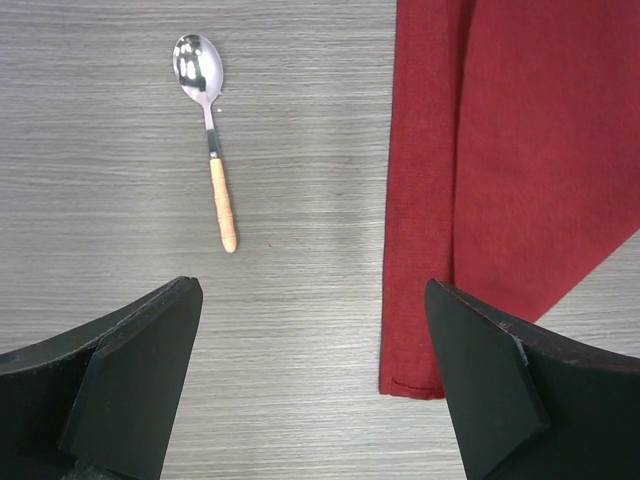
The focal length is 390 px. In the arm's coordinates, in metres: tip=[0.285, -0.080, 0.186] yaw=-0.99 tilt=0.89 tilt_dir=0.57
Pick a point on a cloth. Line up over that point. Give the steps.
Cloth: at (514, 187)
Going straight down, the gripper lands at: (310, 267)
Error right in the image ≈ 0.168 m
Error up in the image ≈ 0.066 m
Image right, in the arm's axes = (cos(yaw), sin(yaw)) = (cos(-0.99), sin(-0.99)) = (0.549, -0.836)
Image up, in the arm's axes = (-sin(yaw), cos(yaw)) = (0.836, 0.549)
Move = error right × image right + error up × image up = 0.168 × (0.549, -0.836) + 0.066 × (0.836, 0.549) = (0.147, -0.104) m
New position = tip + move = (0.285, -0.080) + (0.147, -0.104) = (0.432, -0.184) m
Distance to move = √(0.147² + (-0.104)²) = 0.180 m
Already lined up (within 0.02 m)? 0.180 ≥ 0.02, so no
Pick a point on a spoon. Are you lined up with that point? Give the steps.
Spoon: at (196, 59)
Going straight down, the gripper lands at: (310, 267)
Error right in the image ≈ -0.085 m
Error up in the image ≈ 0.158 m
Image right, in the arm's axes = (cos(yaw), sin(yaw)) = (cos(-0.99), sin(-0.99)) = (0.549, -0.836)
Image up, in the arm's axes = (-sin(yaw), cos(yaw)) = (0.836, 0.549)
Move = error right × image right + error up × image up = -0.085 × (0.549, -0.836) + 0.158 × (0.836, 0.549) = (0.085, 0.158) m
New position = tip + move = (0.285, -0.080) + (0.085, 0.158) = (0.370, 0.078) m
Distance to move = √(0.085² + 0.158²) = 0.179 m
Lined up (within 0.02 m)? 0.179 ≥ 0.02, so no
